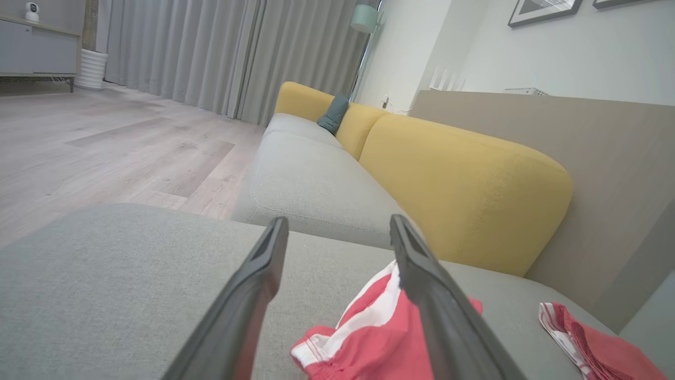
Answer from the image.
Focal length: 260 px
<question>Tell me how far into the scene the surface at (x=195, y=62) sits, measured from the camera. Give it in inches. Round it. Return JSON.</question>
<answer>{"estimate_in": 124}</answer>
<question>How far into the scene is the surface at (x=601, y=155), counting from the camera (inches)? Round it. Return JSON.</question>
<answer>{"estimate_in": 28}</answer>
<question>Work out whether the surface at (x=548, y=89) or the surface at (x=114, y=233) is the more distant one. Return JSON.</question>
<answer>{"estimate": "surface at (x=548, y=89)"}</answer>
<question>Camera distance of the surface at (x=556, y=26) (inches)? Round it. Return JSON.</question>
<answer>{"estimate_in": 48}</answer>
